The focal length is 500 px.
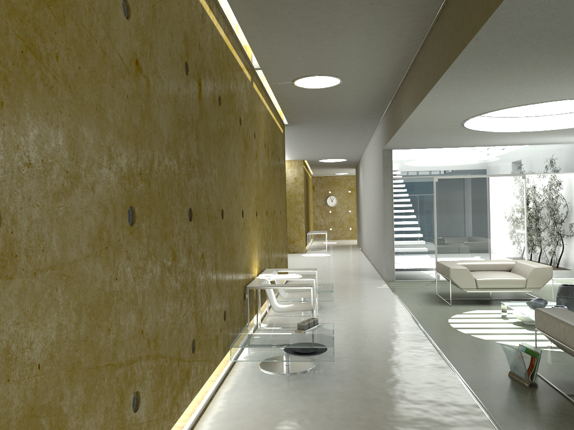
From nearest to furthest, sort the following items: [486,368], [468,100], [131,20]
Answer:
[131,20]
[486,368]
[468,100]

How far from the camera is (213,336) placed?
395cm

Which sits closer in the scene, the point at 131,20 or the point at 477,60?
the point at 131,20

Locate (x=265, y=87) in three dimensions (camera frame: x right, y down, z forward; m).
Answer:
(-0.33, -1.94, 7.56)

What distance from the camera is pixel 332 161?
18.4 metres

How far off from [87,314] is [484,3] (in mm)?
3148

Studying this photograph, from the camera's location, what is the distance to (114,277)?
2.20 m

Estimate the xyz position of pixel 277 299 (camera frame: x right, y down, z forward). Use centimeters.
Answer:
(-14, 124, 726)

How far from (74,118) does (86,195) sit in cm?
30

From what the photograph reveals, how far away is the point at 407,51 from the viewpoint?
5812 millimetres

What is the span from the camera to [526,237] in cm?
990

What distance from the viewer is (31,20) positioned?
5.32 ft

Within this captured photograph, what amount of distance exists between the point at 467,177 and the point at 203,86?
7492 millimetres

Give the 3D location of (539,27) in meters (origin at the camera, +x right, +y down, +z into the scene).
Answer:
(1.76, -1.31, 3.47)

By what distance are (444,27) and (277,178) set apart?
485 centimetres

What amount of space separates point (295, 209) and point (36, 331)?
628 inches

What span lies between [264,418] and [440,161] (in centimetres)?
779

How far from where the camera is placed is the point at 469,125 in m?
7.74

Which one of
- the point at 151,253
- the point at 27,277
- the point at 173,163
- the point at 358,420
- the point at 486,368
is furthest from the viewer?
the point at 486,368

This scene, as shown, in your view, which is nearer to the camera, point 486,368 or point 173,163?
point 173,163

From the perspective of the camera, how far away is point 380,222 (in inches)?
429

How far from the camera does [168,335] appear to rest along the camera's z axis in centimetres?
289
